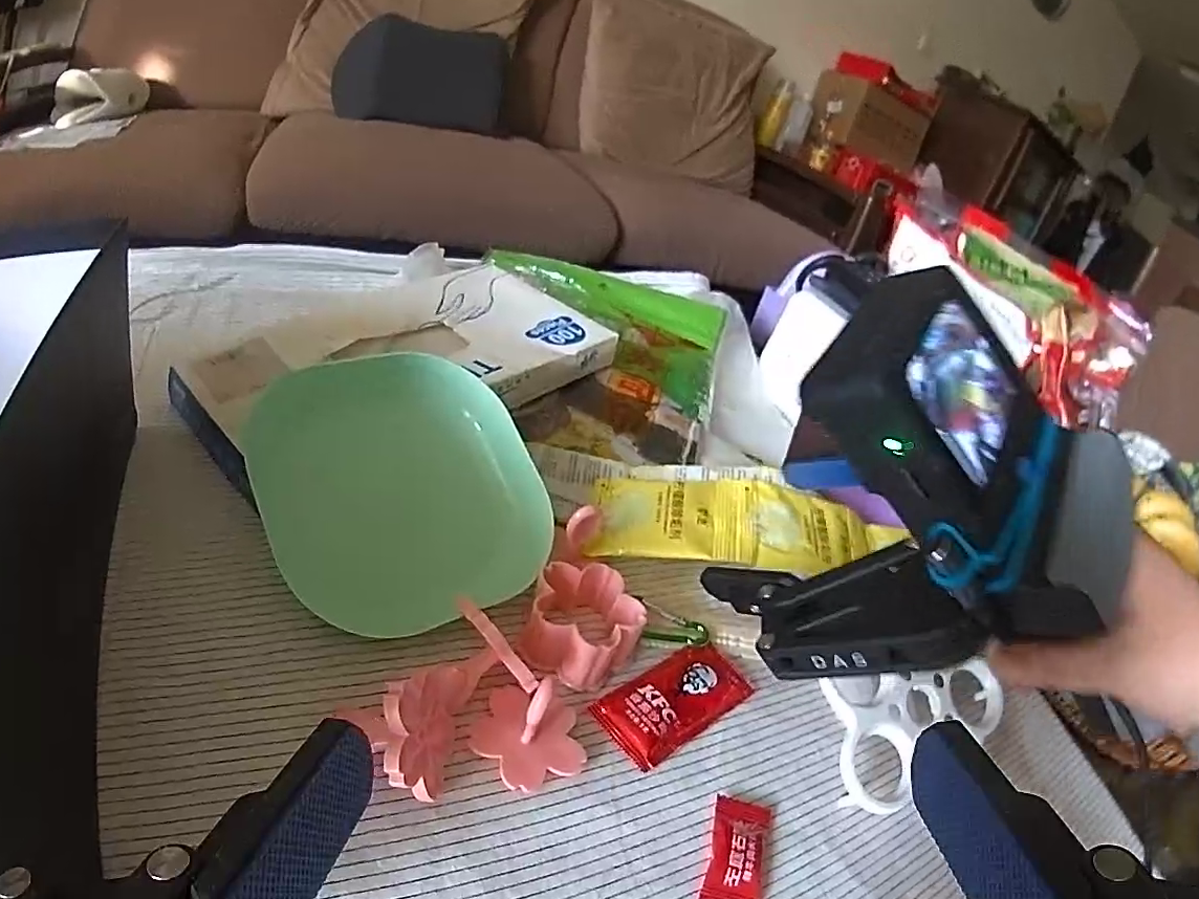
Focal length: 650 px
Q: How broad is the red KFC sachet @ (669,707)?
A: ~3.6 cm
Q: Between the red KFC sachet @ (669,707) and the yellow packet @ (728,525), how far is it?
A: ~10.6 cm
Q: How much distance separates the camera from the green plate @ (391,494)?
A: ~26.6 cm
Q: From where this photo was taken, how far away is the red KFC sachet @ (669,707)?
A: ~26.5 cm
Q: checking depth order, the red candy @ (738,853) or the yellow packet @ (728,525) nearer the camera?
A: the red candy
